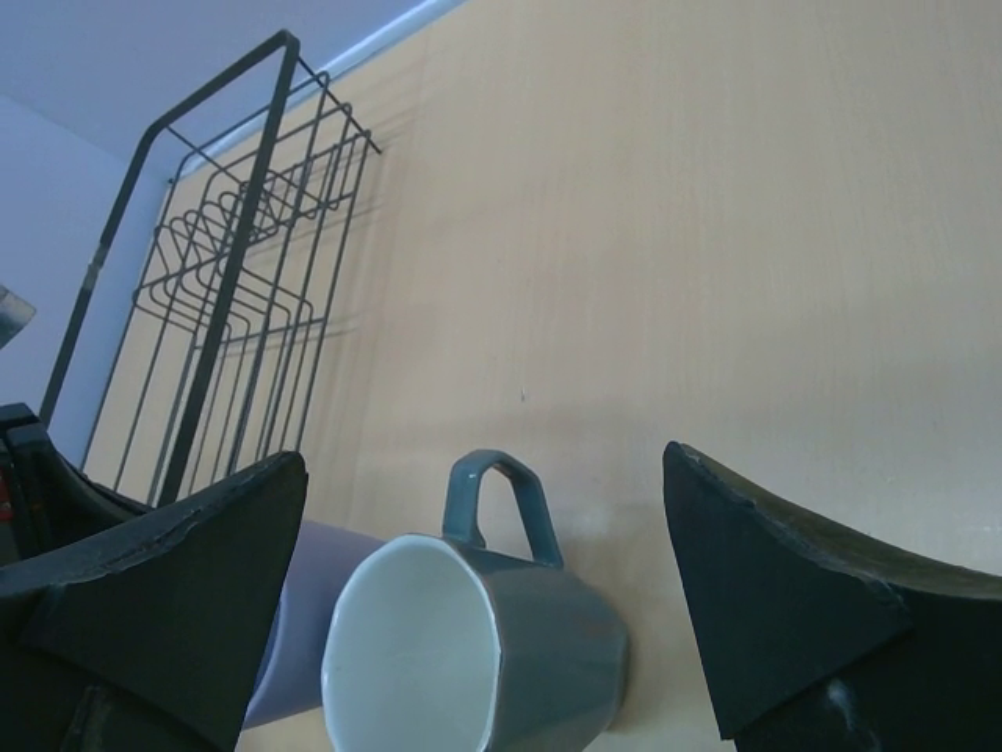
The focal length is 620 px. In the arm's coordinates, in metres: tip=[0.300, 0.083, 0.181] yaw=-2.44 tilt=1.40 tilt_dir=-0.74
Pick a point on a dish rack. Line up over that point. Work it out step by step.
Dish rack: at (237, 267)
Going straight down, the gripper lands at: (717, 561)
Offset right in the image ~ -0.223 m
Offset up in the image ~ 0.184 m
Image right, in the arm's axes = (cos(yaw), sin(yaw)) = (cos(-2.44), sin(-2.44)) = (-0.764, -0.645)
Image up, in the arm's axes = (-sin(yaw), cos(yaw)) = (0.645, -0.764)
Move = offset right * image right + offset up * image up = -0.223 * (-0.764, -0.645) + 0.184 * (0.645, -0.764) = (0.289, 0.003) m
Goal = tip + move = (0.300, 0.083) + (0.289, 0.003) = (0.589, 0.086) m
Length of the move = sqrt(0.289**2 + 0.003**2) = 0.289 m
Lined up before the move (within 0.02 m)? 0.289 >= 0.02, so no
